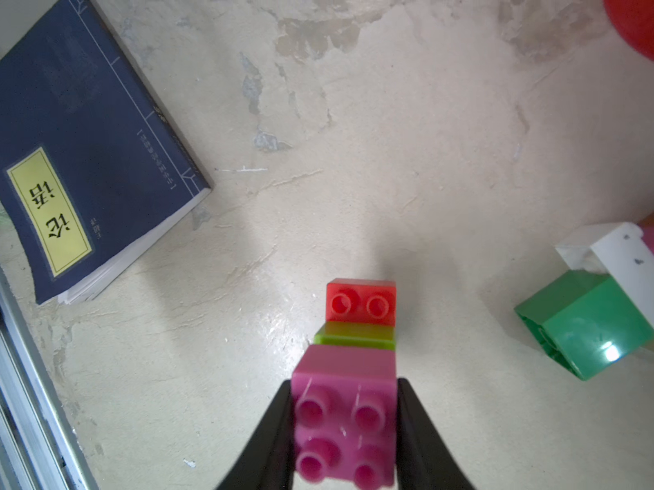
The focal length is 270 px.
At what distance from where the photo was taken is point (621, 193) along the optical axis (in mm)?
146

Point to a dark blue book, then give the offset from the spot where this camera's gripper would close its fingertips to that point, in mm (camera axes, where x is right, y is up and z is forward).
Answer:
(81, 156), offset (-186, 110, 120)

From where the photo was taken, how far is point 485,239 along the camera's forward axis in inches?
6.45

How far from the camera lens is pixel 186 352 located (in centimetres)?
21.1

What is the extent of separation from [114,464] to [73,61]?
28.6 centimetres

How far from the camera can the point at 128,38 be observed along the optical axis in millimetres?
219

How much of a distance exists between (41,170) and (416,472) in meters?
0.297

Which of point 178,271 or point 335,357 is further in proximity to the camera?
point 178,271

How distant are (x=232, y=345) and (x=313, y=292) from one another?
0.070 metres

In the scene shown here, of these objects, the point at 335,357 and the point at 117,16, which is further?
the point at 117,16

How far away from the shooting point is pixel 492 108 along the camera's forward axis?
0.534ft

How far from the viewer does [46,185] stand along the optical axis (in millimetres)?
218

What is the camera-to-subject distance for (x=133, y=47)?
21.8cm

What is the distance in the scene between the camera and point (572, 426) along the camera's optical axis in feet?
0.504

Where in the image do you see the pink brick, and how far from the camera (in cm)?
(345, 419), 8.3 cm

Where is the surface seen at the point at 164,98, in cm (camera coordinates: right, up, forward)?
(-11.9, 10.2, 21.3)

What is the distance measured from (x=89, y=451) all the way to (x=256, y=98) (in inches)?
11.14

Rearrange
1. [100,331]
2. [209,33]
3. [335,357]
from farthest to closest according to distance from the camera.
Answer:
[100,331] > [209,33] > [335,357]

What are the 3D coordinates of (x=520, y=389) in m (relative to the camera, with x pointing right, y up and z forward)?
(0.118, -0.082, 0.160)
